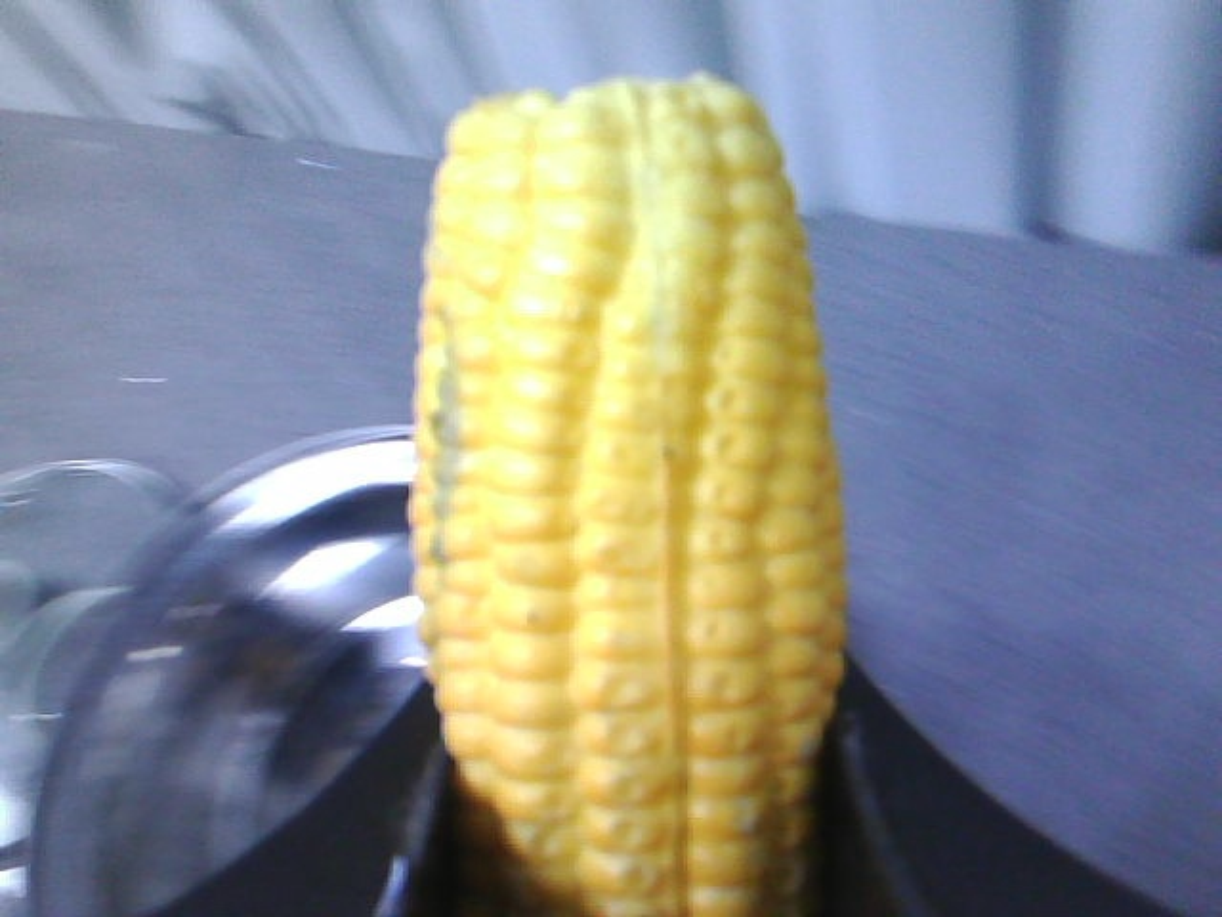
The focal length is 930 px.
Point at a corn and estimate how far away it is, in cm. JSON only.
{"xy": [625, 501], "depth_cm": 7.5}
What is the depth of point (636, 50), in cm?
54.6
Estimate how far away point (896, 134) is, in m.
0.512
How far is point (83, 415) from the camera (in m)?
0.635
